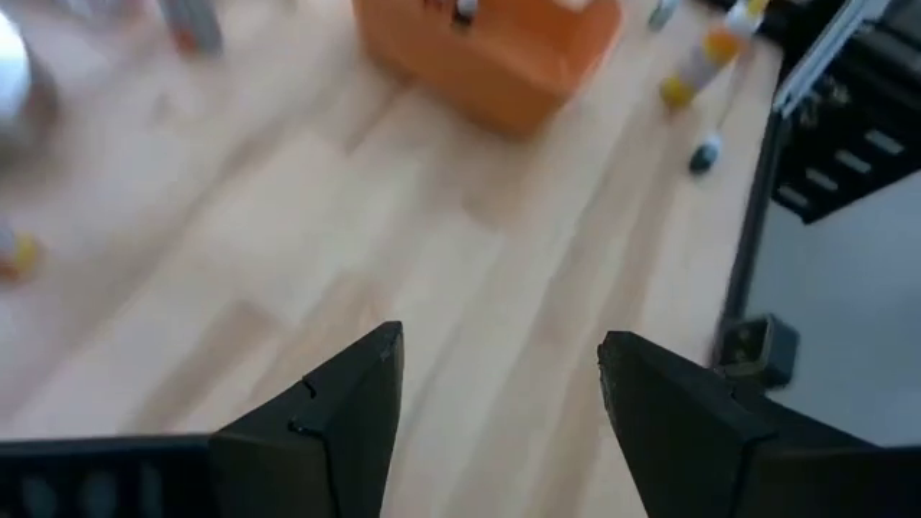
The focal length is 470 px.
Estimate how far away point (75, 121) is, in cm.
30.9
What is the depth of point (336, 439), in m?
0.061
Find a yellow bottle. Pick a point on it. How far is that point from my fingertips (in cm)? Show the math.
Where the fingertips would meet: pixel (507, 344), depth: about 11.0 cm
Yellow bottle: pixel (727, 36), depth: about 39.9 cm
Forward = object depth - fingertip depth = 39.9 - 11.0 = 28.9 cm
Right of the fingertips: about 21.7 cm
Down from the fingertips: about -21.5 cm
Straight-line distance = sqrt(forward^2 + right^2 + down^2) = sqrt(28.9^2 + 21.7^2 + (-21.5)^2) = 42.1 cm
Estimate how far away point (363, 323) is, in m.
0.306
